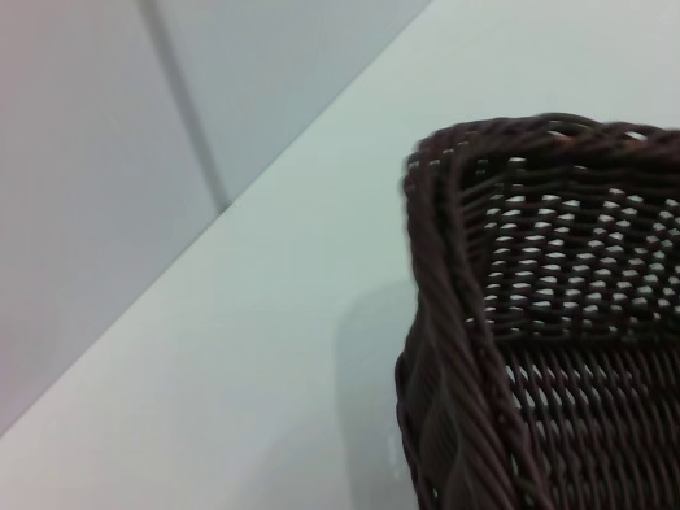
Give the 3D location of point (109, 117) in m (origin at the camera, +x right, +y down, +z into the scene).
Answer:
(-0.105, -0.063, 0.360)

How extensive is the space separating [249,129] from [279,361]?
136 millimetres

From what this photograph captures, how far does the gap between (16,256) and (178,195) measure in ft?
0.328

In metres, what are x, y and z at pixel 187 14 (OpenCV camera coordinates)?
(-0.072, -0.113, 0.371)

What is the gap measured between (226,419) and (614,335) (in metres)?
0.197

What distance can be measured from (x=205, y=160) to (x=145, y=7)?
0.340 ft

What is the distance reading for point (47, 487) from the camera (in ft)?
1.287

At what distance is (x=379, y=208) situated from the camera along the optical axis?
0.453 meters

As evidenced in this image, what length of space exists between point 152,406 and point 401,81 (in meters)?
0.256

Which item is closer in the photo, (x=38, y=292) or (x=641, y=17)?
(x=38, y=292)

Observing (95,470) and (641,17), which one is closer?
(95,470)

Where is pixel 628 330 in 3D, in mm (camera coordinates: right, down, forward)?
(142, 37, 396)

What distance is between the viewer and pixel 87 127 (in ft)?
1.154

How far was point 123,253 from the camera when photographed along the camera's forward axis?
1.362 ft

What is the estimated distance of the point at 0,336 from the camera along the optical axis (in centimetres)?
36.9

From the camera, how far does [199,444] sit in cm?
39.3

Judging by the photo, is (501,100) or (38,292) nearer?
(38,292)

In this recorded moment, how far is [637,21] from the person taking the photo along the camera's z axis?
514 millimetres

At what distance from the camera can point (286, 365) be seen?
16.17 inches

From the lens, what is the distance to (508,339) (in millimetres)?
388

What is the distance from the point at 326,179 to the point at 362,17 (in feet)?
0.347
